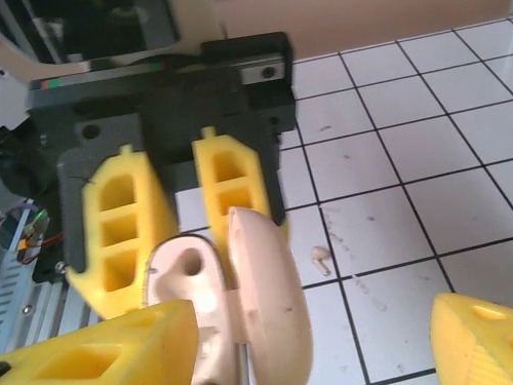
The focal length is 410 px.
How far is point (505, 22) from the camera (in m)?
0.688
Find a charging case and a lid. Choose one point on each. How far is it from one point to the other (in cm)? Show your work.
Charging case: pixel (263, 315), depth ≈ 9.8 cm
Lid: pixel (272, 298), depth ≈ 10.0 cm
Difference in the image plane ≈ 0.4 cm
Depth difference = 10.0 - 9.8 = 0.2 cm
Distance = √(difference in the image plane² + depth difference²) = √(0.4² + 0.2²) = 0.4 cm
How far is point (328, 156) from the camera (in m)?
0.519
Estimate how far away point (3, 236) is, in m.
0.489
